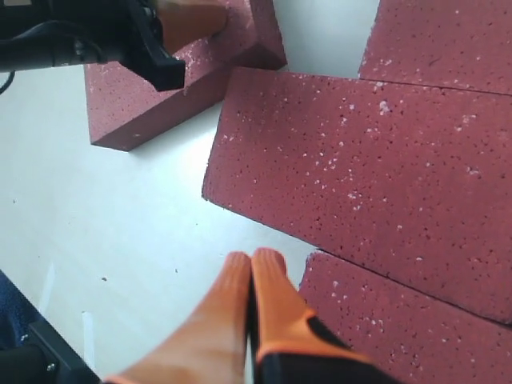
1. To grab the speckled brick @ [388, 175], do I steer left or right?
right
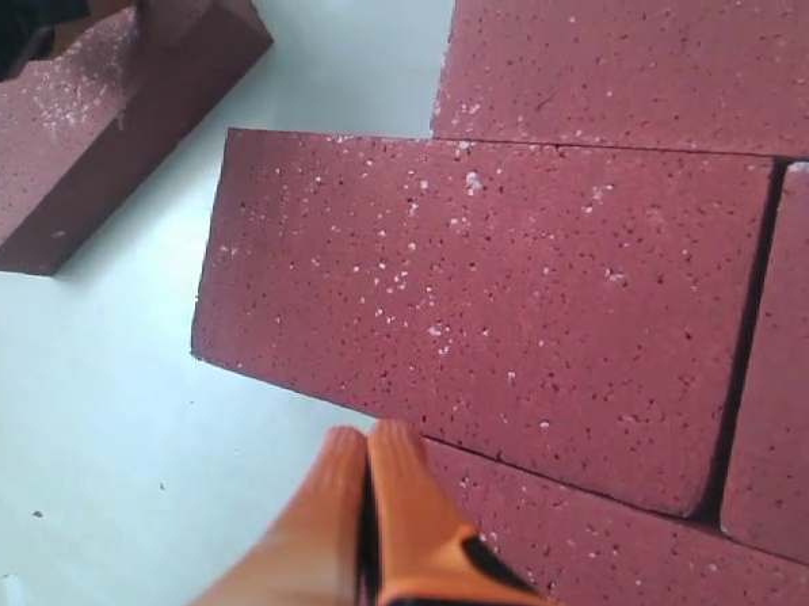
2. To grab the speckled brick @ [533, 304], do I steer left or right?
right
